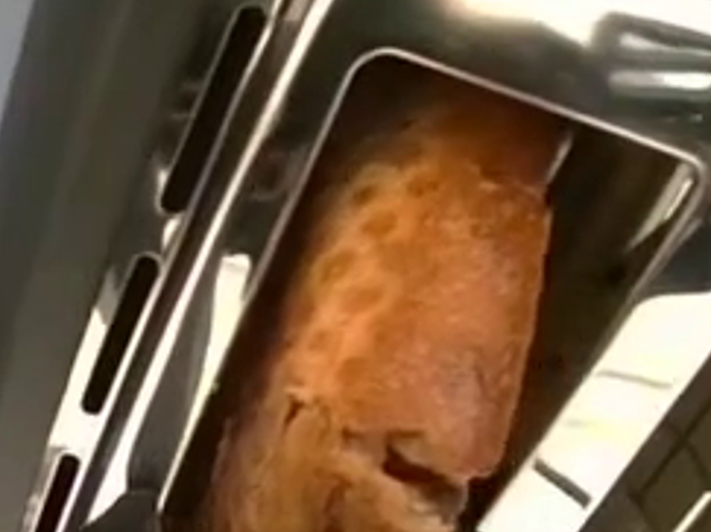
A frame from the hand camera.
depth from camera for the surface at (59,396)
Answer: 9.7 cm.
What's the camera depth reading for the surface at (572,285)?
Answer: 10.6 cm.
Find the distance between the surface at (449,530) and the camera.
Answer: 8.9 cm.
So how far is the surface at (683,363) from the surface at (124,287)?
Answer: 5.9 cm.
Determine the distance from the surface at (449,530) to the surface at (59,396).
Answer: 4.2 cm.
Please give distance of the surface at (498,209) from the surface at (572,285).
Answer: 1.7 cm.
